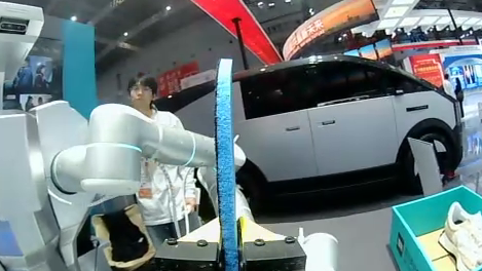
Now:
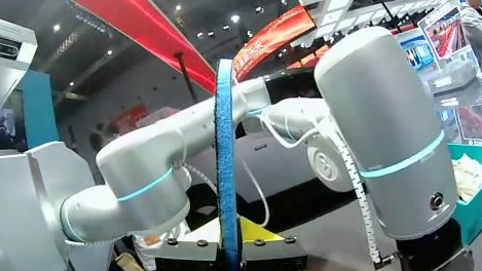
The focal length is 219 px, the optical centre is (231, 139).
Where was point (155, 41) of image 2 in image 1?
[213, 4]
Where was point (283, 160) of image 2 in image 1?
[313, 147]
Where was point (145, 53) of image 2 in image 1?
[202, 14]
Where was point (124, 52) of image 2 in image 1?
[182, 10]
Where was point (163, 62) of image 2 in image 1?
[220, 25]
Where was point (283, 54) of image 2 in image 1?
[343, 39]
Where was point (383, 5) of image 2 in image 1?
[449, 13]
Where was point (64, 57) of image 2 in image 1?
[120, 8]
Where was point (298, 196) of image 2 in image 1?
[320, 188]
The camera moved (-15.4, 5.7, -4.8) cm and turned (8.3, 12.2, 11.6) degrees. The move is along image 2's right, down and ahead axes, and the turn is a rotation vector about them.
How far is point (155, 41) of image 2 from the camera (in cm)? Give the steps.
In image 1: (213, 4)
Lens distortion: too large to triangulate
Estimated depth: about 547.8 cm
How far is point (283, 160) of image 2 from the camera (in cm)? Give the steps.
In image 1: (313, 147)
Lens distortion: too large to triangulate
Estimated depth: about 257.1 cm
